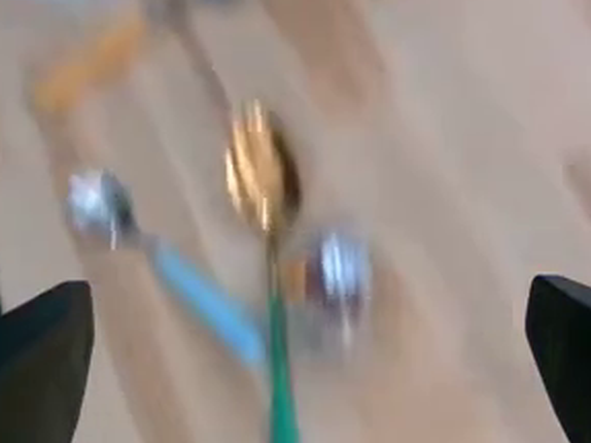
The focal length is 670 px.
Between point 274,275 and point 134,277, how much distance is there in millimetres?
86

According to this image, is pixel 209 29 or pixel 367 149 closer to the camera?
pixel 367 149

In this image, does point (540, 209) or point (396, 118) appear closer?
point (540, 209)

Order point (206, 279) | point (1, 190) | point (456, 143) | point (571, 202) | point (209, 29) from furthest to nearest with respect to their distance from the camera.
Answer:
point (1, 190) → point (209, 29) → point (206, 279) → point (456, 143) → point (571, 202)

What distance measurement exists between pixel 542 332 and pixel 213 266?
27.0cm

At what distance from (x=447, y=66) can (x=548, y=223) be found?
0.303 ft

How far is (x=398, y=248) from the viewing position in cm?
33.0

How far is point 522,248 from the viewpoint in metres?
0.311

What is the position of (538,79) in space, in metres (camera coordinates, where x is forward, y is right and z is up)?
(0.323, 0.115, 0.068)

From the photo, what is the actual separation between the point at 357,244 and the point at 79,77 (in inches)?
8.32

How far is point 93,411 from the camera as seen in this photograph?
1.218 feet

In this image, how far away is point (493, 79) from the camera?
12.98 inches

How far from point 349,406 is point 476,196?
0.117m

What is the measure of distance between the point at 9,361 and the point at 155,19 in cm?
36.2

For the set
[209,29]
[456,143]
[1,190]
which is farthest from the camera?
[1,190]

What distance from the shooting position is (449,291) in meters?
0.318

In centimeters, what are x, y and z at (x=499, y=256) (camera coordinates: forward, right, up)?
(31.3, 9.3, -1.6)

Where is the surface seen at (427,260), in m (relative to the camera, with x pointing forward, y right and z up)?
(0.324, 0.062, -0.018)

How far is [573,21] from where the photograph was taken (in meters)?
0.322

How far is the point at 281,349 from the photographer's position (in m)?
0.337

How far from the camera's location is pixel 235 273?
0.357 m

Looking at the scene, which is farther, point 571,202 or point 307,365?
point 307,365

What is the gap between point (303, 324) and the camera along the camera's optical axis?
0.338 m
